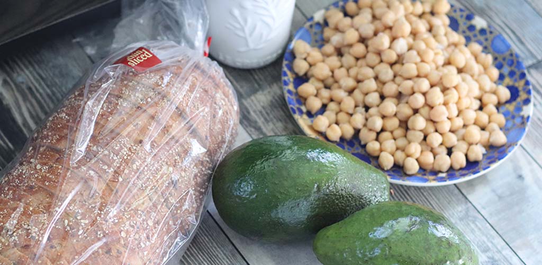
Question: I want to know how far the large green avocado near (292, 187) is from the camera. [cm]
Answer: about 61.8 centimeters

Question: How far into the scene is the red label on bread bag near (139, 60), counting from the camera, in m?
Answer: about 0.638 meters

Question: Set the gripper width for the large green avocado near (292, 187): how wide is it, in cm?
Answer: about 7.2 centimeters

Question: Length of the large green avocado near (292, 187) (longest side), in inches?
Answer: about 4.8 inches

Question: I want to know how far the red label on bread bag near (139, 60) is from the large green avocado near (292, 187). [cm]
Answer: about 14.1 centimeters

